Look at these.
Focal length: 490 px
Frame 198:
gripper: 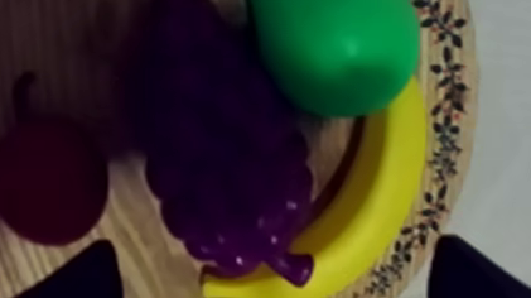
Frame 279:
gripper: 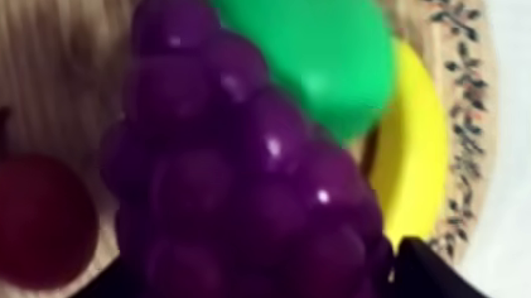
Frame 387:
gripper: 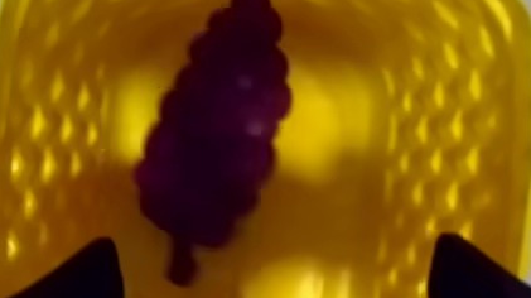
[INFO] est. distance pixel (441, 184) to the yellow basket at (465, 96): 3.8 centimeters.
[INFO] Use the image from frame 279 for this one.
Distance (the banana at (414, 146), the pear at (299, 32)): 7.2 centimeters.
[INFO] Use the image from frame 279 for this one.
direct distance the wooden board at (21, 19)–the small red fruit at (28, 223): 6.6 centimeters.
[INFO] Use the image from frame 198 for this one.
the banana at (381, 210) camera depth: 20.8 centimeters.
